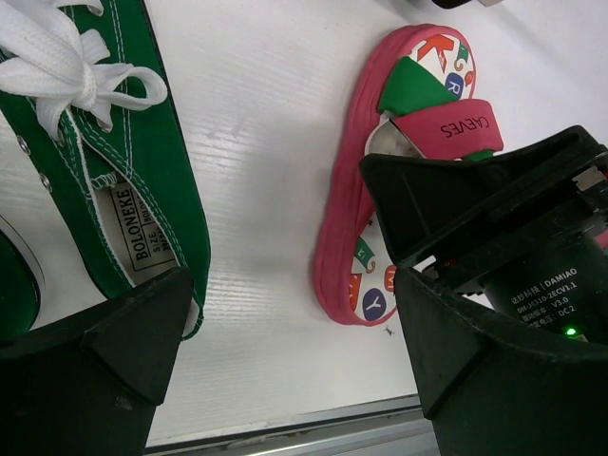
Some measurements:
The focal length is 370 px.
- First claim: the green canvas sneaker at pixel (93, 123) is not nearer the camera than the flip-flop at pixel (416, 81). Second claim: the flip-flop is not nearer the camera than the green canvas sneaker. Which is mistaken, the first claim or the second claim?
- the first claim
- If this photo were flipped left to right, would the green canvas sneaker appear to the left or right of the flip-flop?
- right
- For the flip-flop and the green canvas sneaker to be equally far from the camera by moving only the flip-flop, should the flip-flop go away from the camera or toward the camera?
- toward the camera
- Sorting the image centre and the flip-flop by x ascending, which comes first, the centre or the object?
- the centre
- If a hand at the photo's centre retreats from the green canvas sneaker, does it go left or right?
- right
